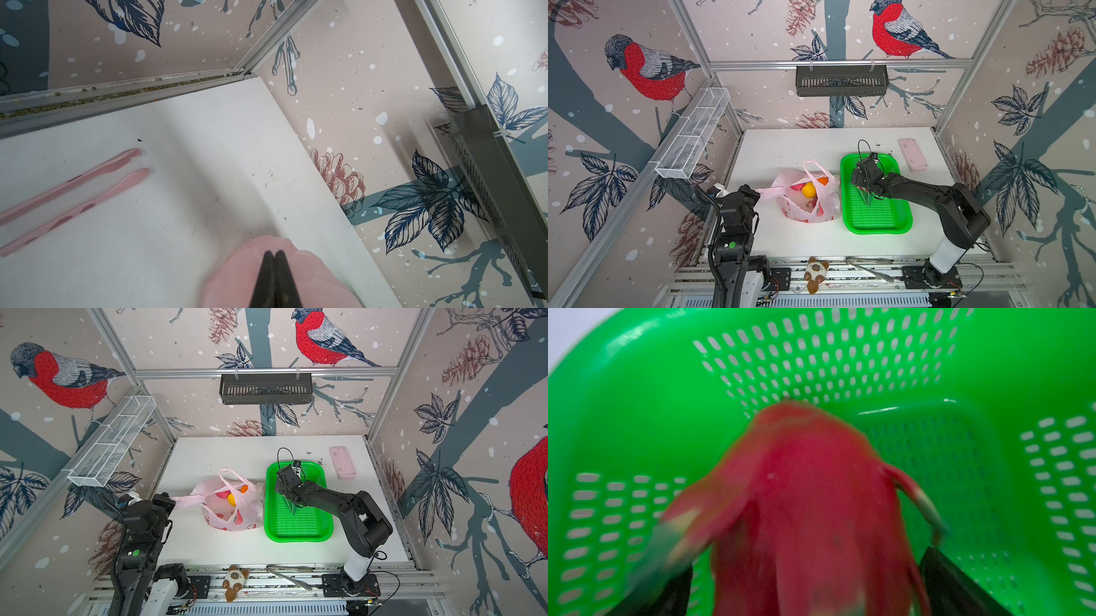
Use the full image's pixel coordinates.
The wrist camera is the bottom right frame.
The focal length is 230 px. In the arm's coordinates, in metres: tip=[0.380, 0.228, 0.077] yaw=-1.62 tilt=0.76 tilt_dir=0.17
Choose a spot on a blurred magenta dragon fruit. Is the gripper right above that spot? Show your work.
Blurred magenta dragon fruit: pixel (811, 492)
Spot straight below the gripper: (806, 560)
Error right in the picture ≈ 0.006 m
Error up in the picture ≈ 0.024 m
Picture right, in the arm's axes = (cos(yaw), sin(yaw)) = (cos(-1.62), sin(-1.62)) = (-0.049, -0.999)
Picture up, in the arm's axes = (-sin(yaw), cos(yaw)) = (0.999, -0.049)
Move = error right × picture right + error up × picture up = 0.006 × (-0.049, -0.999) + 0.024 × (0.999, -0.049) = (0.024, -0.007) m
Target = tip + move = (0.380, 0.228) + (0.024, -0.007) = (0.404, 0.221) m
Distance to move = √(0.024² + (-0.007)²) = 0.025 m
Lined up (within 0.02 m)? 0.025 ≥ 0.02, so no
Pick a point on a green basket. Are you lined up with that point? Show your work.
Green basket: pixel (1015, 315)
Spot straight below the gripper: (806, 560)
Error right in the picture ≈ 0.095 m
Error up in the picture ≈ 0.095 m
Picture right, in the arm's axes = (cos(yaw), sin(yaw)) = (cos(-1.62), sin(-1.62)) = (-0.049, -0.999)
Picture up, in the arm's axes = (-sin(yaw), cos(yaw)) = (0.999, -0.049)
Move = error right × picture right + error up × picture up = 0.095 × (-0.049, -0.999) + 0.095 × (0.999, -0.049) = (0.090, -0.100) m
Target = tip + move = (0.380, 0.228) + (0.090, -0.100) = (0.470, 0.128) m
Distance to move = √(0.090² + (-0.100)²) = 0.135 m
Lined up (within 0.02 m)? 0.135 ≥ 0.02, so no
